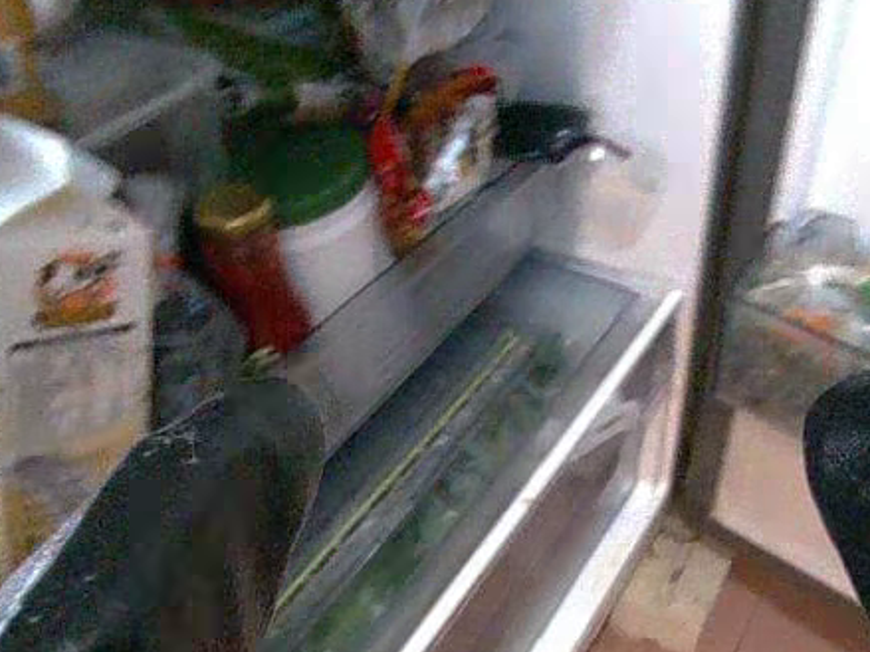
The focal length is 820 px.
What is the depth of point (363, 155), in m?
0.479
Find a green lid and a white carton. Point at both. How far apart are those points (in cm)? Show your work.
Green lid: pixel (314, 167), depth ≈ 46.2 cm
White carton: pixel (30, 266), depth ≈ 30.8 cm
Offset in the image plane ≈ 10.5 cm
Depth offset = 46.2 - 30.8 = 15.4 cm
Total distance = √(offset in the image plane² + depth offset²) = √(10.5² + 15.4²) = 18.6 cm
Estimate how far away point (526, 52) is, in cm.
56.6
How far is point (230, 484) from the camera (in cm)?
7.2
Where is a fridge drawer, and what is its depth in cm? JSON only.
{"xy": [480, 522], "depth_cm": 52.4}
